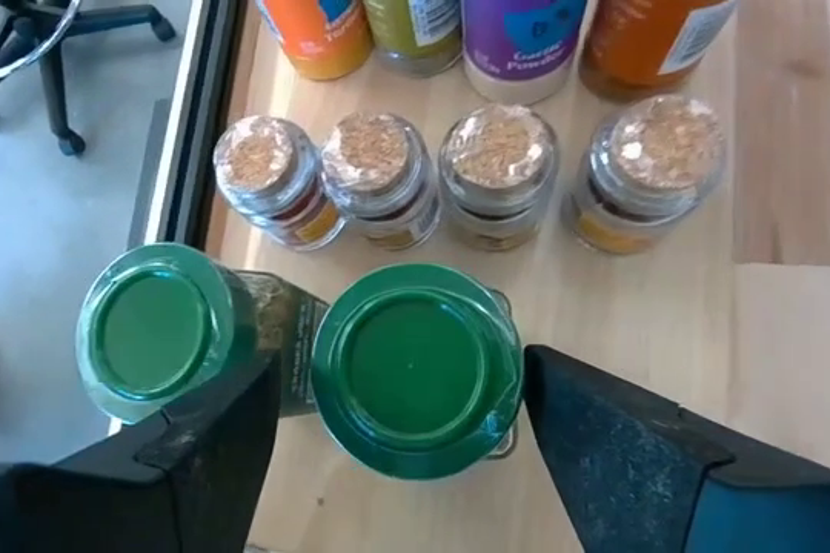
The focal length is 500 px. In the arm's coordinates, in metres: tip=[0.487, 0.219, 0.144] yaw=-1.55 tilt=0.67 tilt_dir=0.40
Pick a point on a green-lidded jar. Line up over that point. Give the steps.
Green-lidded jar: pixel (412, 369)
Spot straight below the gripper: (406, 367)
Error right in the image ≈ 0.003 m
Error up in the image ≈ -0.001 m
Image right, in the arm's axes = (cos(yaw), sin(yaw)) = (cos(-1.55), sin(-1.55)) = (0.021, -1.000)
Image up, in the arm's axes = (-sin(yaw), cos(yaw)) = (1.000, 0.021)
Move = error right × image right + error up × image up = 0.003 × (0.021, -1.000) + (-0.001) × (1.000, 0.021) = (-0.001, -0.003) m
New position = tip + move = (0.487, 0.219) + (-0.001, -0.003) = (0.486, 0.216) m
Length of the move = √((-0.001)² + (-0.003)²) = 0.003 m
Lined up to begin with (within 0.02 m)? 0.003 < 0.02, so yes
